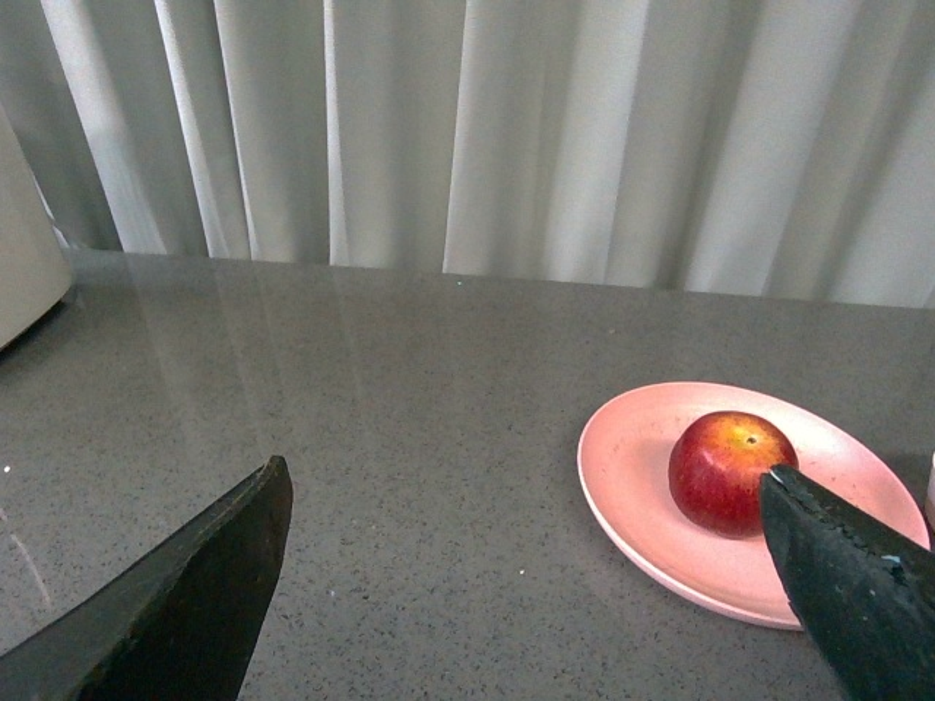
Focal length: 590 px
1. To aim straight at the plate at column 628, row 489, how far up or down in the gripper's frame should the gripper travel?
down: 22 centimetres
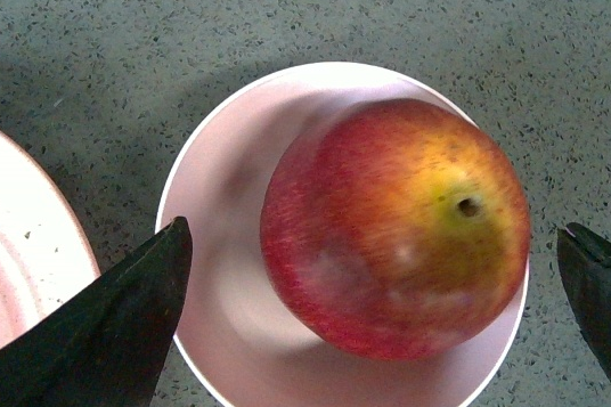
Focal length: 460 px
2. To aim straight at the plate at column 29, row 257, how far up or down in the gripper's frame should the gripper travel?
down: 4 centimetres
